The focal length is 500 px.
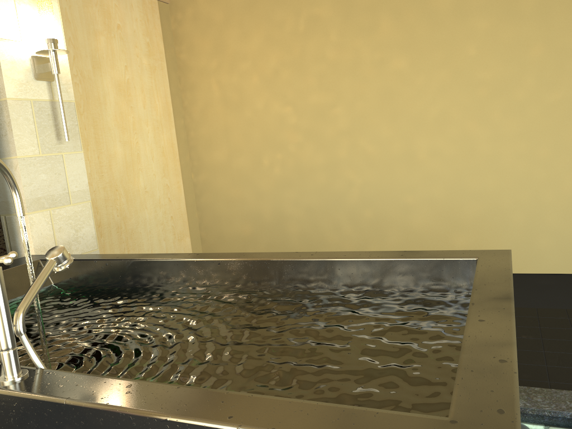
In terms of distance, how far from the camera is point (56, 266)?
1145 mm

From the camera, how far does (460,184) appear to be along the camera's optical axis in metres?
3.75

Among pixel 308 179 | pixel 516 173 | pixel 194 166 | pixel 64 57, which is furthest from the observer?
pixel 194 166

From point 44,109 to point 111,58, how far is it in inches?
44.5

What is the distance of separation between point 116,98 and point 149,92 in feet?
1.37

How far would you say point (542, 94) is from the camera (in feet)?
11.3

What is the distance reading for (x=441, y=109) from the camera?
12.2ft

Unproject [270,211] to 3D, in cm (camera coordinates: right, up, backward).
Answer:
(-14, -4, -444)

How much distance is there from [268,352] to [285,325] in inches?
7.0

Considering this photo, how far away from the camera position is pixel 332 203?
4184 mm

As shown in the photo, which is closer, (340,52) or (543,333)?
(543,333)

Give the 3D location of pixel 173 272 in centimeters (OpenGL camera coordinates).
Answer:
(-45, -26, -196)

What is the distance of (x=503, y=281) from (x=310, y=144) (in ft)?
9.97

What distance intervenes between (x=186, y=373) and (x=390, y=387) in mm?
480

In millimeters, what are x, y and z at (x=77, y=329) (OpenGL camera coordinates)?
(-672, -394, -1595)

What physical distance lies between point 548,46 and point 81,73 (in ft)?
10.7

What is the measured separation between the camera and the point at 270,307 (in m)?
1.60

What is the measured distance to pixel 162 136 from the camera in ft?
14.2

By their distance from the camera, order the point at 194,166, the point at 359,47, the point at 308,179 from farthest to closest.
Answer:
the point at 194,166
the point at 308,179
the point at 359,47

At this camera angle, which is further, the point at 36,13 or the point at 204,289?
the point at 36,13

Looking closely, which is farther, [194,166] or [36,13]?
[194,166]

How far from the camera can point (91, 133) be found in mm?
3574

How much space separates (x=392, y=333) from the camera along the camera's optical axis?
4.22 feet
